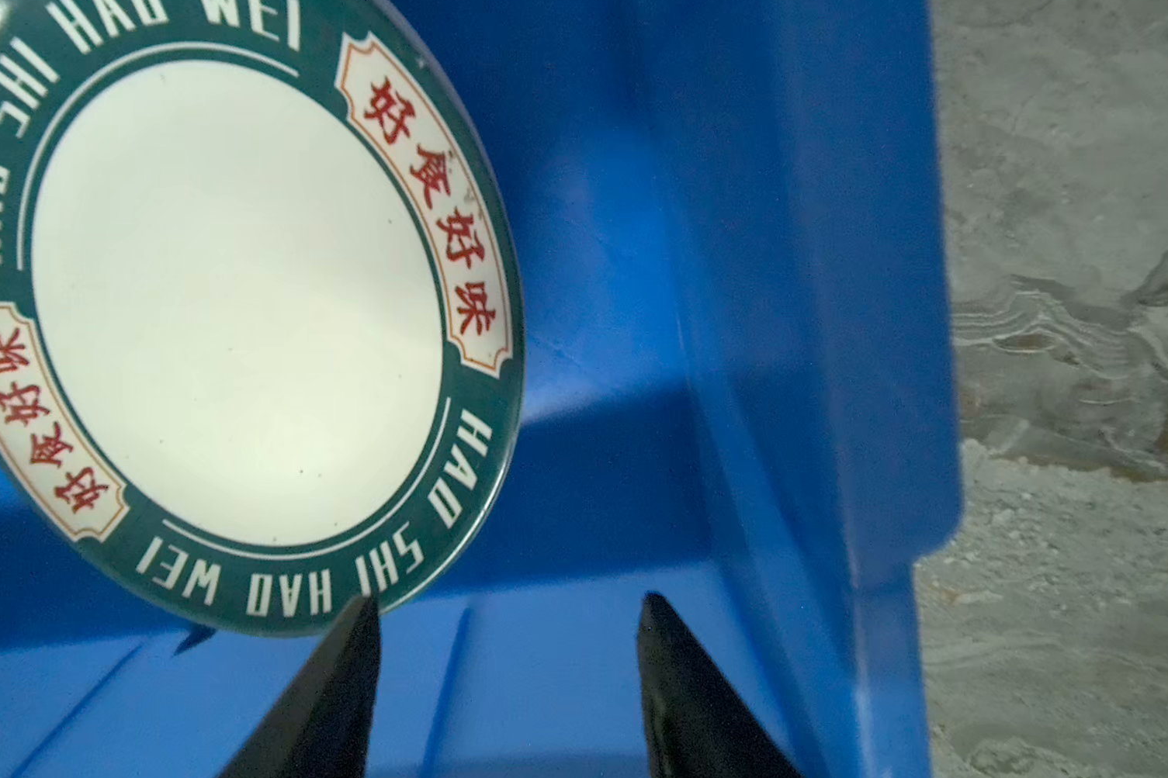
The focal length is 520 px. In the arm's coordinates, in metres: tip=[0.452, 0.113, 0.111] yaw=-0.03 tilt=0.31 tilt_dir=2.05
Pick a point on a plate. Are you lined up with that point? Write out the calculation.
Plate: at (219, 266)
Spot straight below the gripper: (542, 428)
Error right in the picture ≈ -0.089 m
Error up in the picture ≈ 0.055 m
Picture right, in the arm's axes = (cos(yaw), sin(yaw)) = (cos(-0.03), sin(-0.03)) = (1.000, -0.030)
Picture up, in the arm's axes = (-sin(yaw), cos(yaw)) = (0.030, 1.000)
Move = error right × picture right + error up × picture up = -0.089 × (1.000, -0.030) + 0.055 × (0.030, 1.000) = (-0.087, 0.058) m
Target = tip + move = (0.452, 0.113) + (-0.087, 0.058) = (0.365, 0.171) m
Distance to move = √((-0.087)² + 0.058²) = 0.105 m
Lined up (within 0.02 m)? 0.105 ≥ 0.02, so no
